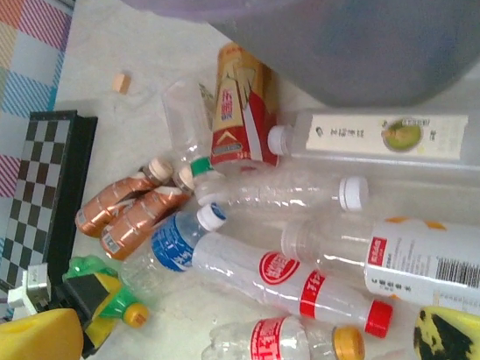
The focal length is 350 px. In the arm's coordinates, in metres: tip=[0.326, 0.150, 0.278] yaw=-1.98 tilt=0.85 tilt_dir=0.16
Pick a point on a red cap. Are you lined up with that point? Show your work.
Red cap: at (380, 315)
Going straight down, the gripper lands at: (388, 291)
Error right in the picture ≈ -0.015 m
Error up in the picture ≈ -0.022 m
Picture right, in the arm's axes = (cos(yaw), sin(yaw)) = (cos(-1.98), sin(-1.98)) = (-0.398, -0.917)
Picture up, in the arm's axes = (-sin(yaw), cos(yaw)) = (0.917, -0.398)
Move = error right × picture right + error up × picture up = -0.015 × (-0.398, -0.917) + (-0.022) × (0.917, -0.398) = (-0.014, 0.023) m
Goal = tip + move = (0.326, 0.150) + (-0.014, 0.023) = (0.312, 0.173) m
Distance to move = √((-0.014)² + 0.023²) = 0.027 m
Lined up (within 0.02 m)? 0.027 ≥ 0.02, so no
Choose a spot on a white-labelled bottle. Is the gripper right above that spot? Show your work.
White-labelled bottle: at (283, 350)
Going straight down, the gripper lands at: (388, 291)
Error right in the picture ≈ -0.094 m
Error up in the picture ≈ -0.053 m
Picture right, in the arm's axes = (cos(yaw), sin(yaw)) = (cos(-1.98), sin(-1.98)) = (-0.398, -0.917)
Picture up, in the arm's axes = (-sin(yaw), cos(yaw)) = (0.917, -0.398)
Move = error right × picture right + error up × picture up = -0.094 × (-0.398, -0.917) + (-0.053) × (0.917, -0.398) = (-0.011, 0.107) m
Goal = tip + move = (0.326, 0.150) + (-0.011, 0.107) = (0.315, 0.257) m
Distance to move = √((-0.011)² + 0.107²) = 0.108 m
Lined up (within 0.02 m)? 0.108 ≥ 0.02, so no
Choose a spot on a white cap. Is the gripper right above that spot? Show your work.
White cap: at (353, 187)
Going straight down, the gripper lands at: (388, 291)
Error right in the picture ≈ -0.023 m
Error up in the picture ≈ 0.088 m
Picture right, in the arm's axes = (cos(yaw), sin(yaw)) = (cos(-1.98), sin(-1.98)) = (-0.398, -0.917)
Picture up, in the arm's axes = (-sin(yaw), cos(yaw)) = (0.917, -0.398)
Move = error right × picture right + error up × picture up = -0.023 × (-0.398, -0.917) + 0.088 × (0.917, -0.398) = (0.090, -0.014) m
Goal = tip + move = (0.326, 0.150) + (0.090, -0.014) = (0.416, 0.136) m
Distance to move = √(0.090² + (-0.014)²) = 0.091 m
Lined up (within 0.02 m)? 0.091 ≥ 0.02, so no
